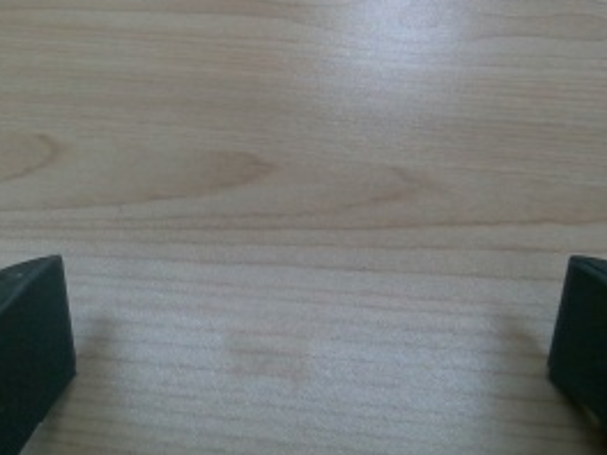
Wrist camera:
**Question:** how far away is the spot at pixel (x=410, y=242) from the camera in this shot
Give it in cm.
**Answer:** 11.1 cm

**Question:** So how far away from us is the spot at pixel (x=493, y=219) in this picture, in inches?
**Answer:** 4.5 in

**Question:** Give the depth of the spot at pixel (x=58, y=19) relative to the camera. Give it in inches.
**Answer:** 5.5 in

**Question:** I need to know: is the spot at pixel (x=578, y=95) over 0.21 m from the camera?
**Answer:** nope

